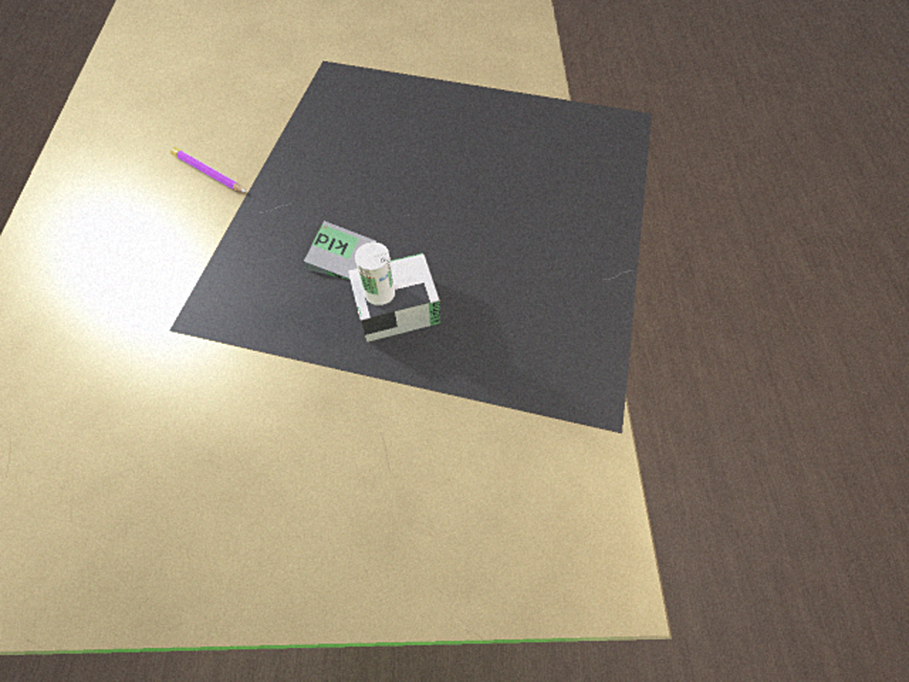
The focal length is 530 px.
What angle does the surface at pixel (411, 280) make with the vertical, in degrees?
90
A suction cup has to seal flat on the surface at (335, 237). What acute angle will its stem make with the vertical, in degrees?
15
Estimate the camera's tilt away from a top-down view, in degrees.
28
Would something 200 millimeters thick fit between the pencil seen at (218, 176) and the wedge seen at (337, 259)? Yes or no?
no
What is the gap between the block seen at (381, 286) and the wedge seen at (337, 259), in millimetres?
12
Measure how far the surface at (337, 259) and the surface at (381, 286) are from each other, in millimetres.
98
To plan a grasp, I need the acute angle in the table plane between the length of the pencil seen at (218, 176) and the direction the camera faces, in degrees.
57
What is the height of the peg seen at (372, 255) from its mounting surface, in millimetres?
47
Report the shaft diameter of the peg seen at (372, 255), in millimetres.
24
